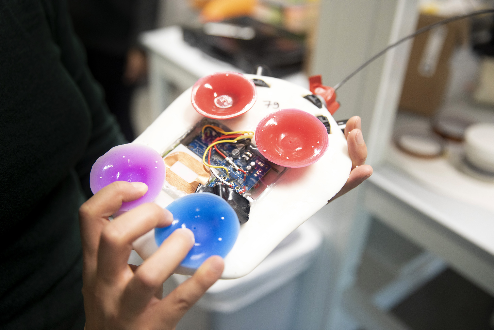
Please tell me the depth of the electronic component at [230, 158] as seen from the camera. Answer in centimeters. 43.9
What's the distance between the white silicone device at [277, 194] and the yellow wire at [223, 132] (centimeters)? 9.2
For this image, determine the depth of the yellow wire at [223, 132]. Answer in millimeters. 448
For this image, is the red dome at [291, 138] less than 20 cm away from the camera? No.
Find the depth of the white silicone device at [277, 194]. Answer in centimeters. 41.6
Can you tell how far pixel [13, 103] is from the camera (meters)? 0.437
